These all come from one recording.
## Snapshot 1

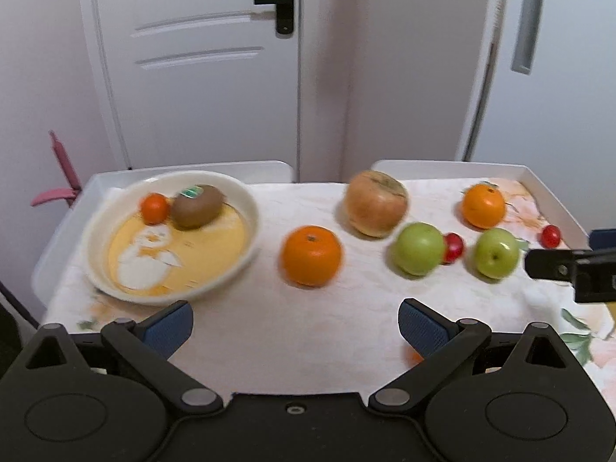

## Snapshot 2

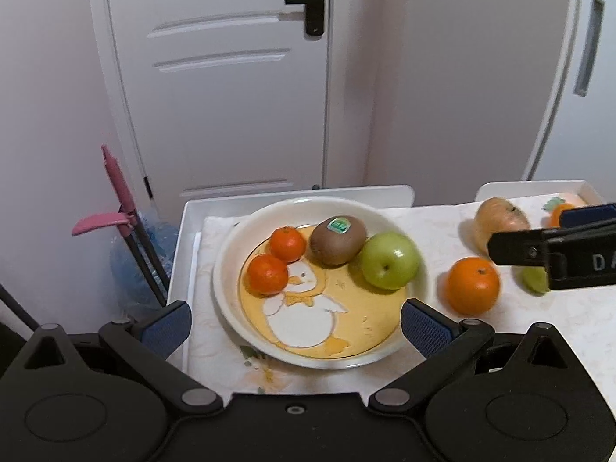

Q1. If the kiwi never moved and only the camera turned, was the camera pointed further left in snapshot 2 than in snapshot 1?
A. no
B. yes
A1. B. yes

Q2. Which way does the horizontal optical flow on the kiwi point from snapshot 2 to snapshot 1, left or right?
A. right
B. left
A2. B. left

